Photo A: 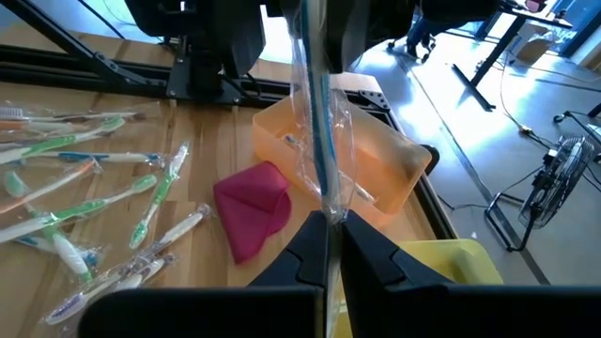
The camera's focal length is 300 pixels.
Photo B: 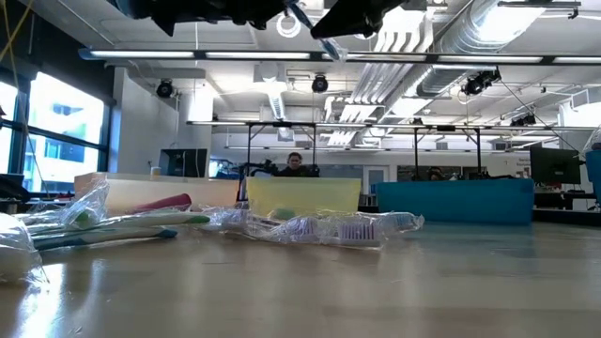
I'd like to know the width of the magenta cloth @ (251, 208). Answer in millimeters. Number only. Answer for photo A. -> 98
